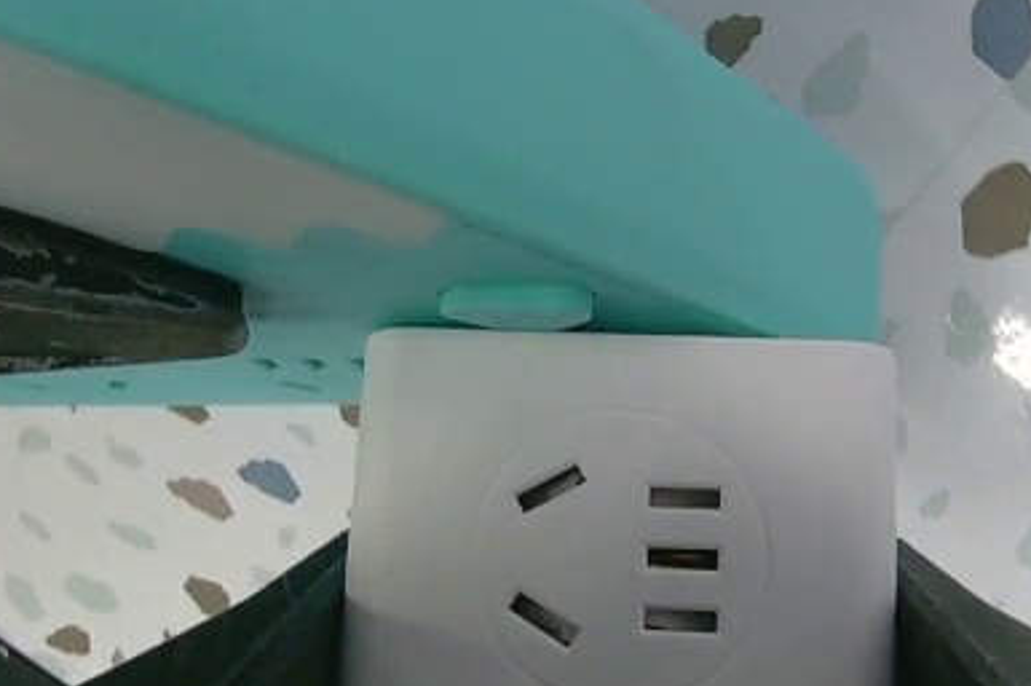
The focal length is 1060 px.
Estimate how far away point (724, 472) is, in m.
0.111
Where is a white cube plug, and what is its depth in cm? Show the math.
Pixel: (617, 655)
Endpoints: (345, 610), (891, 627)
Apparent size = sqrt((891 - 345)**2 + (627 - 610)**2) = 546 px
Real size ~ 5.6 cm
Distance from the camera = focal length * real size / apparent size = 1060 * 5.6 / 546 = 10.9 cm
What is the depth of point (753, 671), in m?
0.106
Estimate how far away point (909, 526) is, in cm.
23.5
